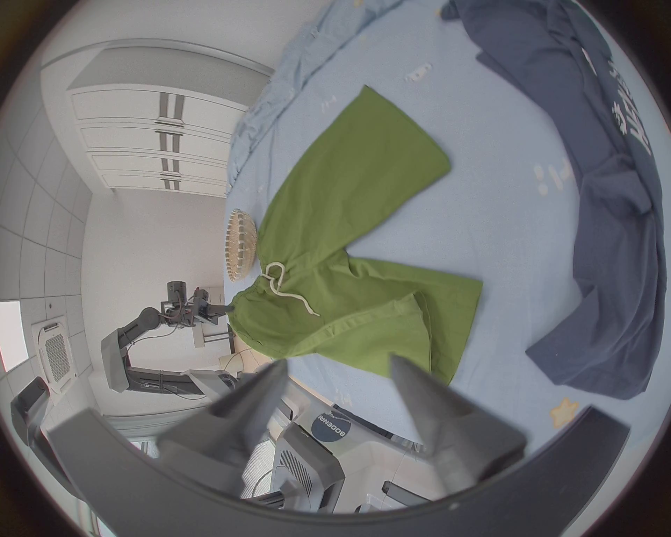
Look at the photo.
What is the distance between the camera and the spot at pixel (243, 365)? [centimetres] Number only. 288.8
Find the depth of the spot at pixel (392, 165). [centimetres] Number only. 22.2
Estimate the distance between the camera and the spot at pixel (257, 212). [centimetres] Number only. 63.4
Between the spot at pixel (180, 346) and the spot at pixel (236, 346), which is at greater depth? spot at pixel (236, 346)
